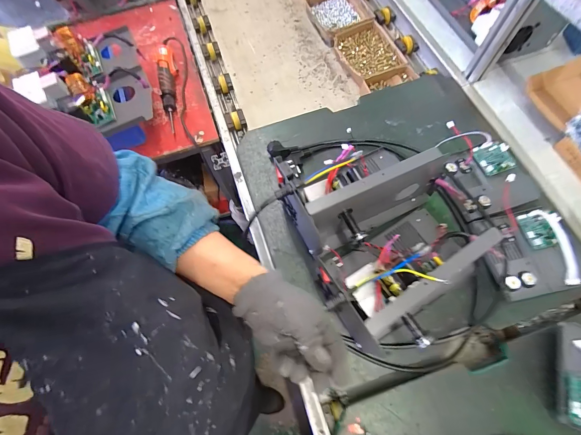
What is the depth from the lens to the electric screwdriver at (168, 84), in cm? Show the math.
Edges: (166, 44), (172, 132)
Real size across the line of sight ~ 23.5 cm
Apparent size = sqrt((172 - 166)**2 + (132 - 44)**2) = 88 px
Focal length ~ 290 px
Distance from the camera = focal length * real size / apparent size = 290 * 23.5 / 88 = 77.4 cm
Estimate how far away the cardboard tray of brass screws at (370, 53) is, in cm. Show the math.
Edges: (349, 27), (385, 72)
Real size across the line of sight ~ 17.1 cm
Apparent size = sqrt((385 - 349)**2 + (72 - 27)**2) = 58 px
Distance from the camera = focal length * real size / apparent size = 290 * 17.1 / 58 = 85.5 cm
